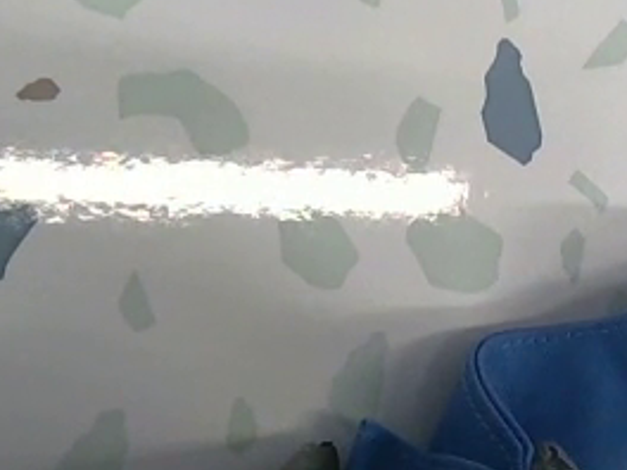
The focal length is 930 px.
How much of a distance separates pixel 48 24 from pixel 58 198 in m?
0.023

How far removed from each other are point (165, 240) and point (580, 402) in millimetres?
73

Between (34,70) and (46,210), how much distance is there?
0.061 feet

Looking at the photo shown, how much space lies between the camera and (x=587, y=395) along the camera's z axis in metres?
0.154

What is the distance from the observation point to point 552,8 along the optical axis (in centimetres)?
16.8

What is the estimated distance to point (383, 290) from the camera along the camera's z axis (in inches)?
6.11

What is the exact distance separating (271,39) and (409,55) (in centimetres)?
2.4

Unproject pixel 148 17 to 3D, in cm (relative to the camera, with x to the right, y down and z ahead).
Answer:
(-2.3, -3.0, 13.9)

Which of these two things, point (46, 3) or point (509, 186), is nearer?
point (46, 3)

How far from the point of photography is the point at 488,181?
0.535ft

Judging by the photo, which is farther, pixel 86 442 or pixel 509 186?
pixel 509 186

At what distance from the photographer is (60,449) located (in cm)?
13.6

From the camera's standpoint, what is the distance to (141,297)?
0.459 feet

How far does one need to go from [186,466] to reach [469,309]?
55mm

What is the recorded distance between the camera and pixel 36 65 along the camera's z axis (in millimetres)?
134

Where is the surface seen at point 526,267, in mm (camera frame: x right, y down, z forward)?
(39, 6, 167)

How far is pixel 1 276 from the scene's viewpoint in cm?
13.3

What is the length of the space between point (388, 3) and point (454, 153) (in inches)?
1.06

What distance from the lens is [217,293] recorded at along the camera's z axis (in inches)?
5.67

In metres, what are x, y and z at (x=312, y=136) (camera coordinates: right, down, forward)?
(0.000, -0.015, 0.150)

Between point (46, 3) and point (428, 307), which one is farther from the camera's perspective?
point (428, 307)
